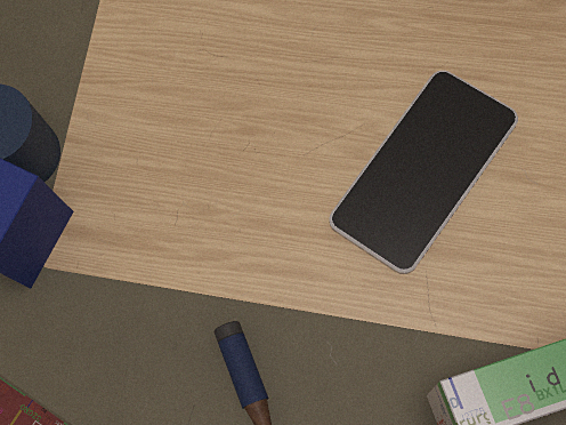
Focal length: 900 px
Question: What's the range from the camera to the surface at (470, 141) (cm)? Round it.
Answer: Around 64 cm

Question: Say whether the surface at (158, 46) sits closer to the lens than the box at (11, 222) does.
Answer: No

Question: If I drew a straight line from the phone at (422, 171) to the cylinder at (5, 130), how long would it be (cm)? Round it.
Answer: Around 29 cm

Question: Distance from camera to the phone at (422, 171): does it exceed 30 cm?
Answer: Yes

Question: For this image, determine the depth of the cylinder at (5, 130). (in cm) Round it.
Answer: Around 60 cm

Question: Say whether the surface at (94, 327) is located less than 30 cm from the camera that shot this.
Answer: No

